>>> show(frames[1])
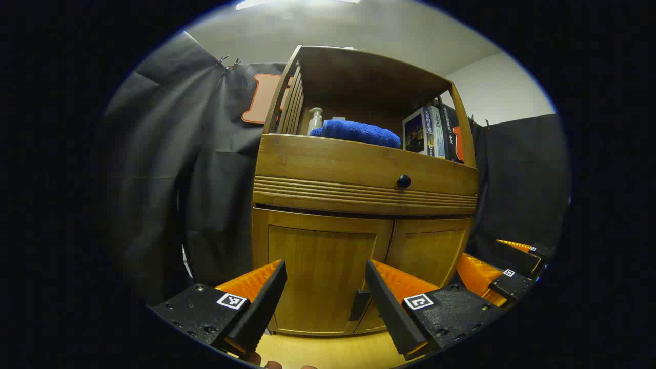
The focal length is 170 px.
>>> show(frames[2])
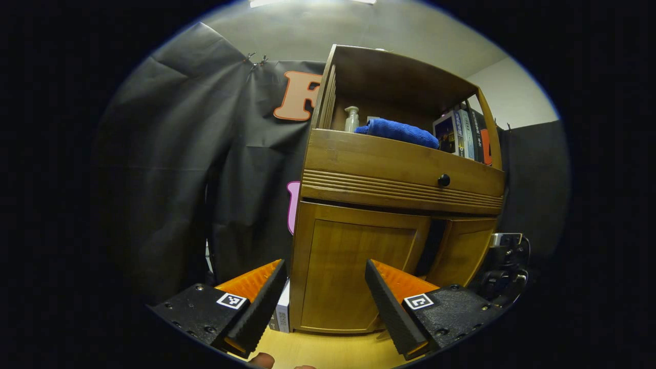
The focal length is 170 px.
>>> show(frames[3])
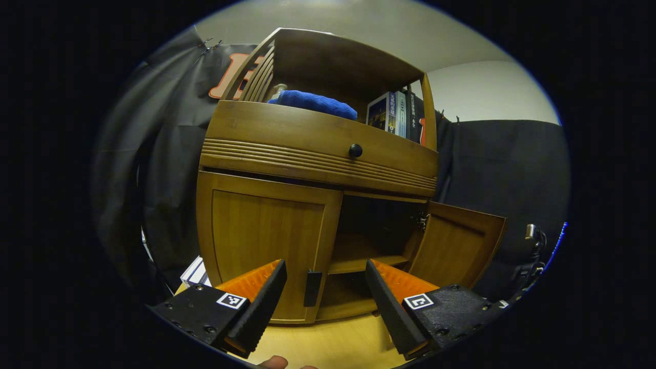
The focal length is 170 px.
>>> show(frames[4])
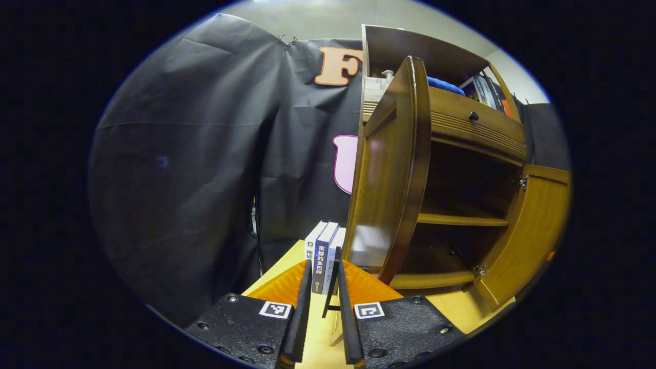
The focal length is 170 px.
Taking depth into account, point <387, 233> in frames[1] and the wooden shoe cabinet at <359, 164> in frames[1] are 16.6 centimeters apart.
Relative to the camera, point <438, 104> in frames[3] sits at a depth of 107.3 centimeters.
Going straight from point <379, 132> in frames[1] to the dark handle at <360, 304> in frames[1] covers 43.3 centimeters.
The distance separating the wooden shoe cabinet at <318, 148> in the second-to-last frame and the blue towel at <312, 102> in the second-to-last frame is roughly 12.2 centimeters.
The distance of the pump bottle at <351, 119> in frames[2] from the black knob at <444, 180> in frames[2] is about 38.8 centimeters.
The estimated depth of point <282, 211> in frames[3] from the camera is 27.8 centimeters.
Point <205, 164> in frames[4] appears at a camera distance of 39.8 centimeters.
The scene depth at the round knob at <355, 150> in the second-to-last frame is 28.7 centimeters.
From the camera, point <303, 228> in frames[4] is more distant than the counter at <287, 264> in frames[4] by 14.9 centimeters.
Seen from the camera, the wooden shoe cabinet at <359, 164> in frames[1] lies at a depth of 29.3 centimeters.
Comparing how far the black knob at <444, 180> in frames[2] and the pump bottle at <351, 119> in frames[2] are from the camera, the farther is the pump bottle.
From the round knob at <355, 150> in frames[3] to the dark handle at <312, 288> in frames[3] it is 32.6 centimeters.
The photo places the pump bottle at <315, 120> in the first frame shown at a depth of 52.4 centimeters.
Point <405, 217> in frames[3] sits 47.1 centimeters from the camera.
